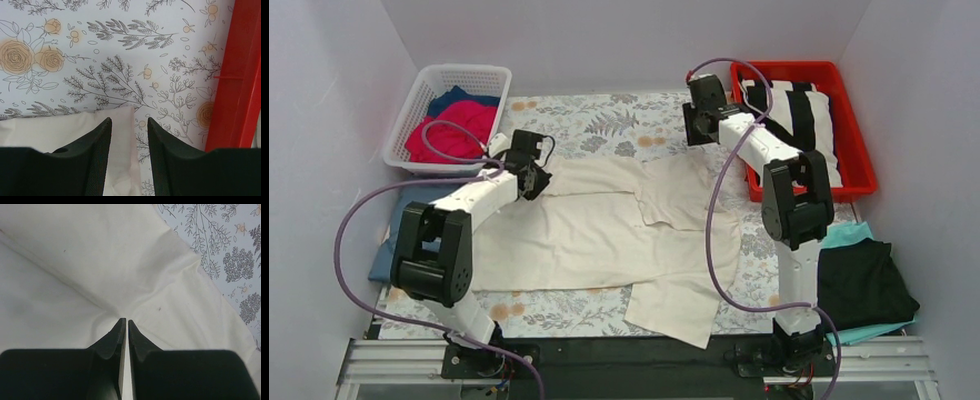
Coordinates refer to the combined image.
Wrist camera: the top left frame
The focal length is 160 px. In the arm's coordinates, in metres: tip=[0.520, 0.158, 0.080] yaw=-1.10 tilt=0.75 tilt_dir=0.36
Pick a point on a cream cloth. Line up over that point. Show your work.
Cream cloth: at (49, 128)
Where the gripper would land: (125, 109)
Gap right in the image ≈ -0.098 m
Gap up in the image ≈ -0.024 m
Image right, in the arm's axes = (cos(yaw), sin(yaw)) = (cos(-1.10), sin(-1.10)) = (0.454, -0.891)
Image up, in the arm's axes = (-sin(yaw), cos(yaw)) = (0.891, 0.454)
Move = gap right × image right + gap up × image up = -0.098 × (0.454, -0.891) + (-0.024) × (0.891, 0.454) = (-0.066, 0.076) m
New position = tip + move = (0.520, 0.158) + (-0.066, 0.076) = (0.454, 0.234) m
Length of the move = √((-0.066)² + 0.076²) = 0.101 m
Lined up before moving (within 0.02 m)? 0.101 ≥ 0.02, so no
